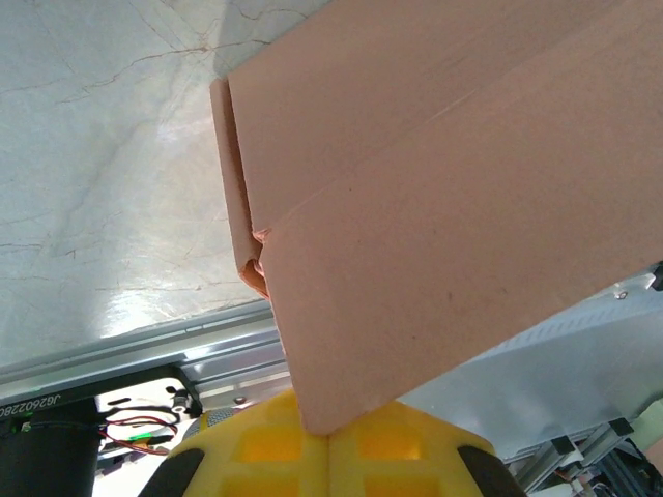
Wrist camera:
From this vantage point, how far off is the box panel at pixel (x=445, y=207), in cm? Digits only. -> 7.8
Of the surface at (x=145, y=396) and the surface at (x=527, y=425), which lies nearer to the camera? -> surface at (x=145, y=396)
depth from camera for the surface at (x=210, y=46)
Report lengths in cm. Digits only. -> 15.0
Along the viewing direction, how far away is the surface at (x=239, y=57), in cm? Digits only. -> 15.6
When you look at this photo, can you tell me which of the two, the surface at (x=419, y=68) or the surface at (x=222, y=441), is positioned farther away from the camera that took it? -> surface at (x=419, y=68)
